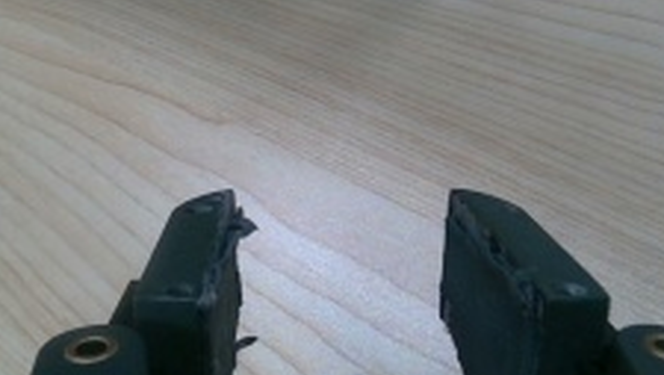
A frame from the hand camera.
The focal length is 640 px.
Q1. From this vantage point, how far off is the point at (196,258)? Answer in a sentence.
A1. In this image, the depth of the point at (196,258) is roughly 3 in.

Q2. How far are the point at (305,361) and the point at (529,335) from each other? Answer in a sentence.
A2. The actual distance between the point at (305,361) and the point at (529,335) is close to 3 in.

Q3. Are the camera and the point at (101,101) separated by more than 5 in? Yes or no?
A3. yes

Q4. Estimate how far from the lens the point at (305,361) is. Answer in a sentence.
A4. Relative to the camera, the point at (305,361) sits at a depth of 6 in.

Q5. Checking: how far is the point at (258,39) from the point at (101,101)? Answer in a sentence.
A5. The estimated distance from the point at (101,101) to the point at (258,39) is 2 in.

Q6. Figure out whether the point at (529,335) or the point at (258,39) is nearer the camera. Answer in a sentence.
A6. Checking the point at (258,39) against the point at (529,335), the one with less depth is the point at (529,335).

